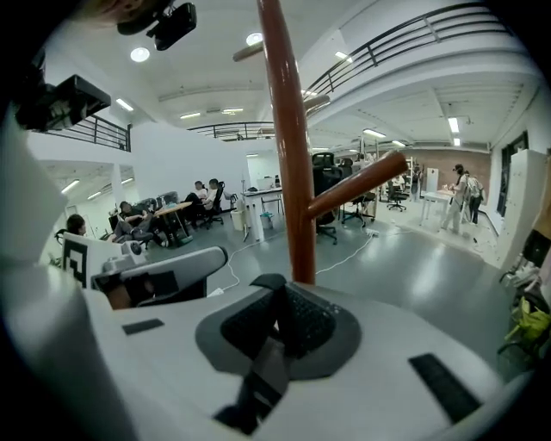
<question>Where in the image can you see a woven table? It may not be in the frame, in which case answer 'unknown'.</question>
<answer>unknown</answer>
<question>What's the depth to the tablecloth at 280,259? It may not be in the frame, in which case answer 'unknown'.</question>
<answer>unknown</answer>
<question>Find the distance between the spot at 393,159 and the camera.</question>
<answer>6 centimeters.</answer>
<question>Where in the image can you see any pole? It may not be in the frame, in which case answer 'unknown'.</question>
<answer>288,155</answer>
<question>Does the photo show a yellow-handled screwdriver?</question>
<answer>no</answer>
